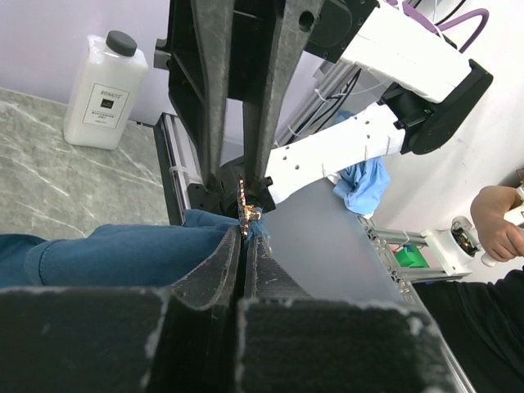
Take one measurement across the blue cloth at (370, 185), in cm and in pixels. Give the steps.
True span: about 13.9 cm
Endpoints: (341, 198), (389, 178)
Apparent span = sqrt((389 - 341)^2 + (198 - 178)^2) = 52 px
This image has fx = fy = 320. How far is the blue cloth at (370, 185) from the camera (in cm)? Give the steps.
Distance from the camera = focal length * true span / apparent span = 320 * 13.9 / 52 = 85.5 cm
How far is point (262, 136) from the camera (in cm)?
14.2
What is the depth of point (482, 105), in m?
1.258
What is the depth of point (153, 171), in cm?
54.3
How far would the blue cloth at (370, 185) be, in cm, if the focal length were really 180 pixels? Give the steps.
Distance from the camera = focal length * true span / apparent span = 180 * 13.9 / 52 = 48.1 cm
